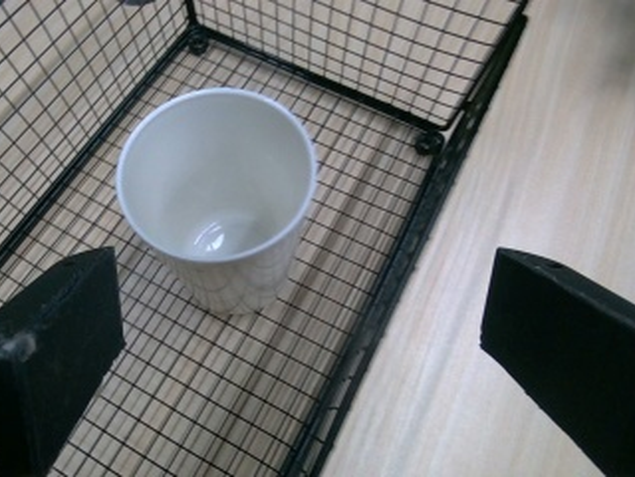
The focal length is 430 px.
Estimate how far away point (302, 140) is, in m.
0.16
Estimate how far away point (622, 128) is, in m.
0.29
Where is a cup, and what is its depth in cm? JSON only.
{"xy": [215, 199], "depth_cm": 24.5}
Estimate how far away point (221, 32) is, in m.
0.32
